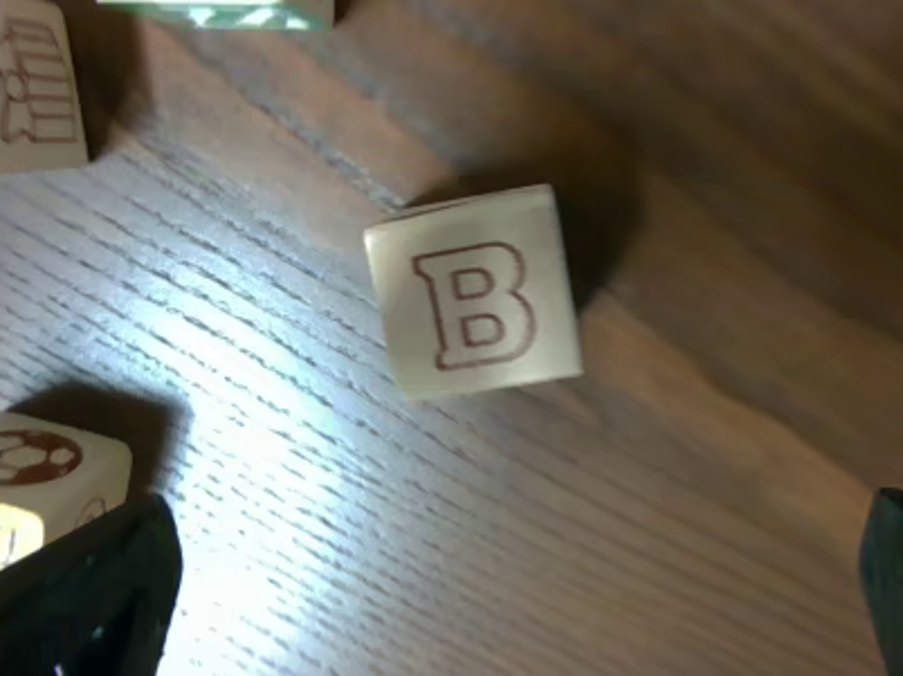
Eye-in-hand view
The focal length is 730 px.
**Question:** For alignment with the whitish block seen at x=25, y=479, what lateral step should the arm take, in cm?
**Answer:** Left: 9.0 cm

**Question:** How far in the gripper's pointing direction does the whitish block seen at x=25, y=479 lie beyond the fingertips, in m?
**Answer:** Approx. 0.036 m

